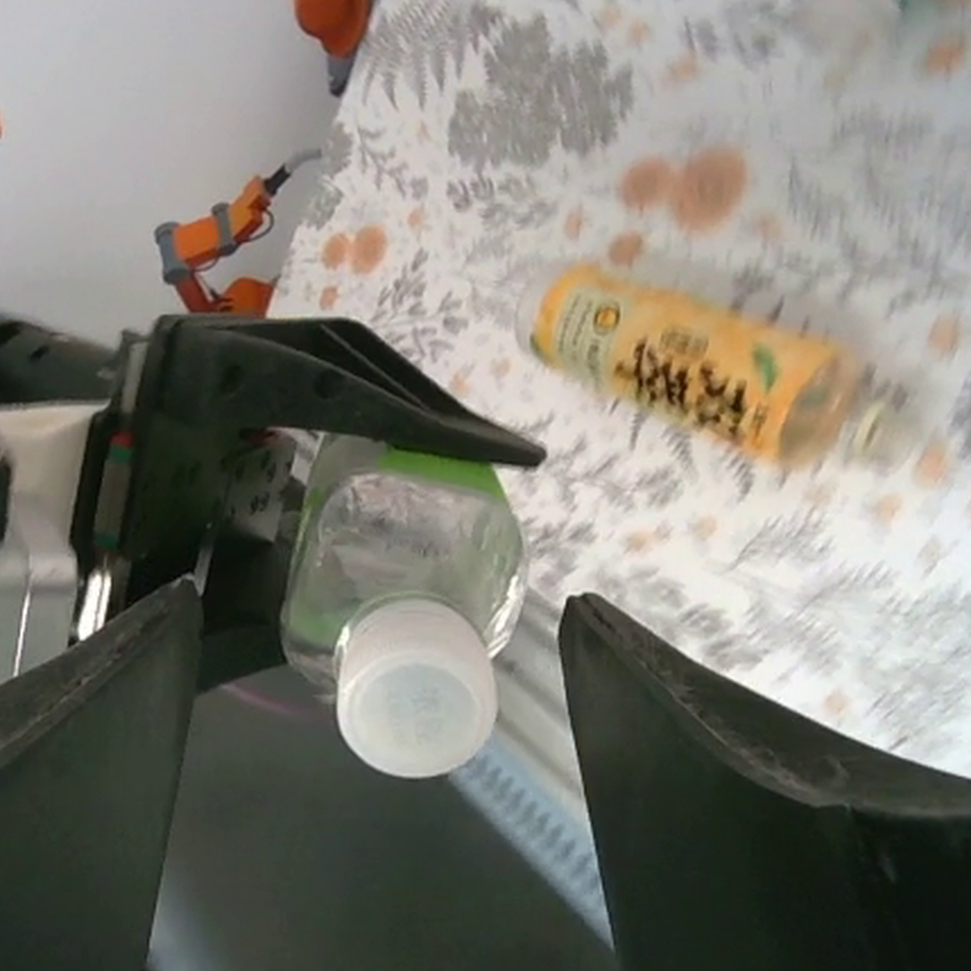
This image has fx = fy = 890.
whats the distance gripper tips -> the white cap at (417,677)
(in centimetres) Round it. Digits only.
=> 3
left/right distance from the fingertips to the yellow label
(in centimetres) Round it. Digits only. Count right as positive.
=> 16
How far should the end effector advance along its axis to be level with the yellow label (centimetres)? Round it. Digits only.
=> 23
